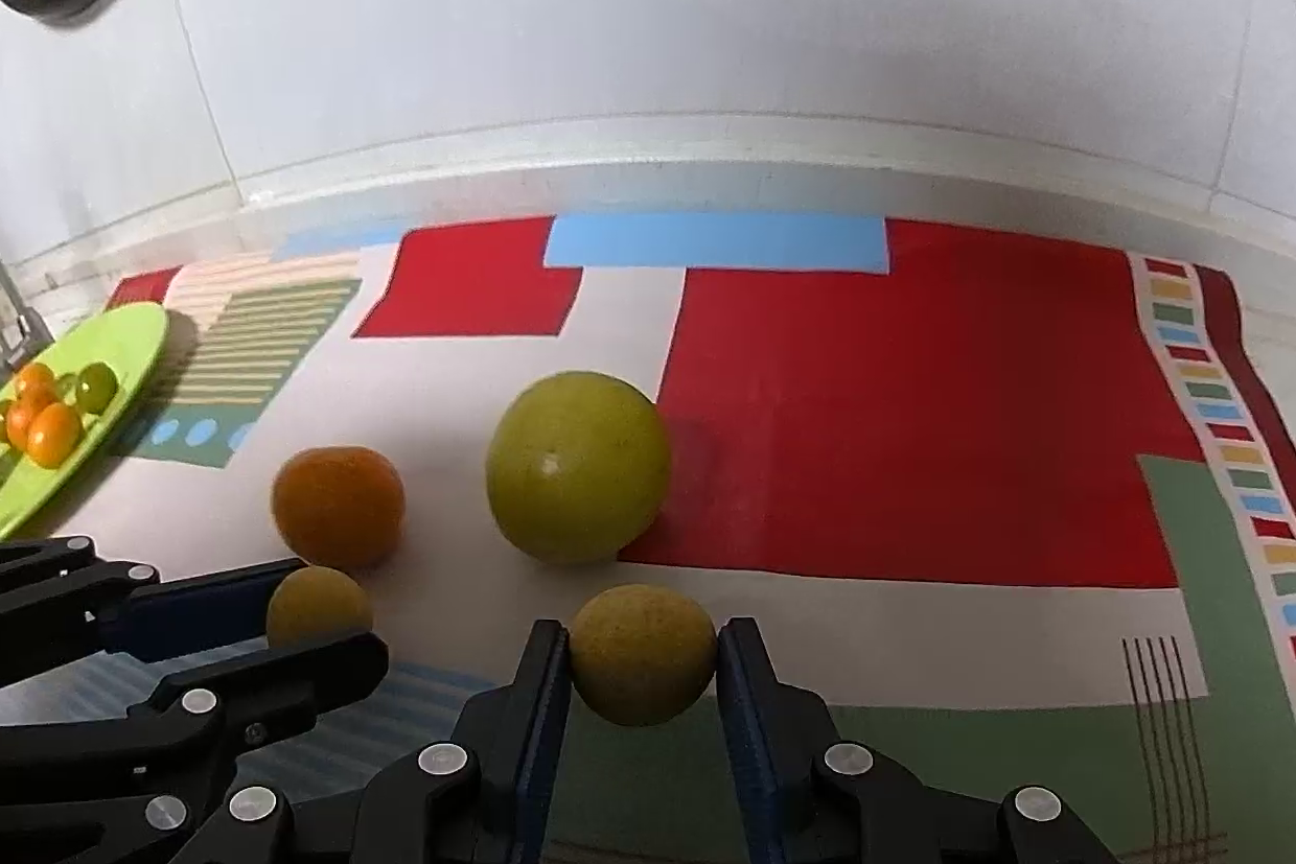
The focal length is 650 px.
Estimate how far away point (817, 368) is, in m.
0.223
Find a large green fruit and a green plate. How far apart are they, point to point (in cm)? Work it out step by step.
Large green fruit: pixel (578, 454), depth ≈ 15.1 cm
Green plate: pixel (124, 336), depth ≈ 30.0 cm
Gap across the image ≈ 31.8 cm
Depth gap = 30.0 - 15.1 = 14.9 cm
Straight-line distance = sqrt(gap across the image^2 + depth gap^2) = sqrt(31.8^2 + 14.9^2) = 35.1 cm
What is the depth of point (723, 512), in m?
0.186
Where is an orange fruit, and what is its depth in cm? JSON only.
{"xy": [340, 501], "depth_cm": 16.1}
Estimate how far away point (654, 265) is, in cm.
27.7
